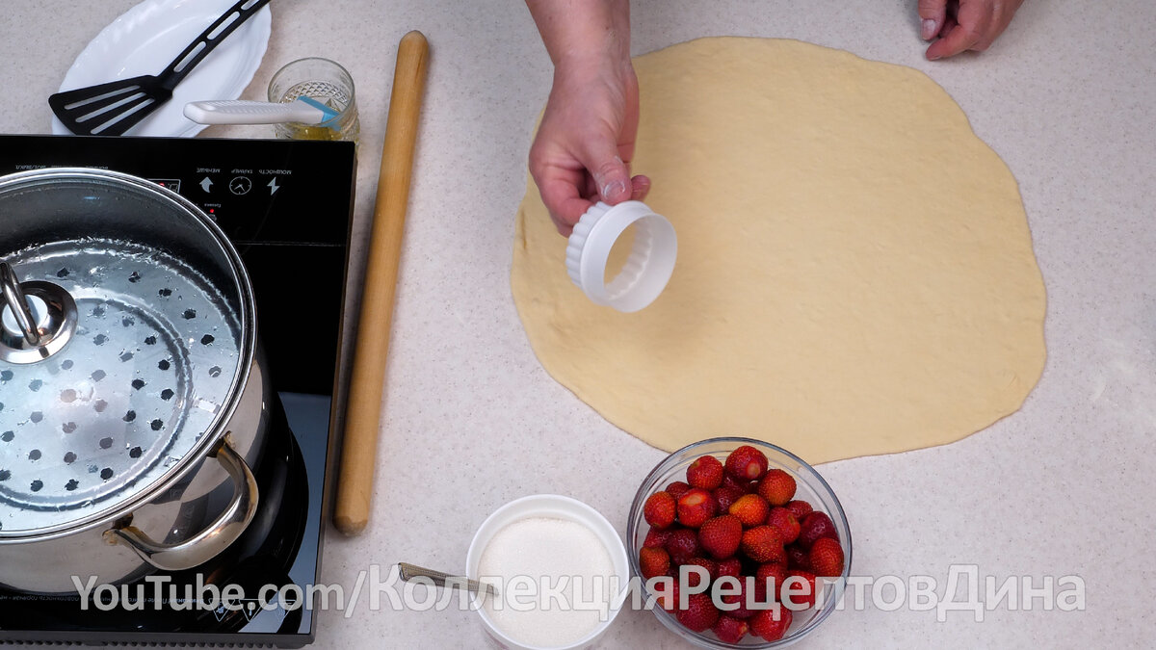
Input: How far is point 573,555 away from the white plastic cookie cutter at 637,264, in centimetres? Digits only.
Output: 24.3
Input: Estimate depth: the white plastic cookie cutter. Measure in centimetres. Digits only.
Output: 94.7
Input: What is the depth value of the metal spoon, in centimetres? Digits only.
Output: 78.7
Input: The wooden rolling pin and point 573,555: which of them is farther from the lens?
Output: wooden rolling pin
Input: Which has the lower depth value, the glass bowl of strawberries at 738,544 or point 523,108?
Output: glass bowl of strawberries at 738,544
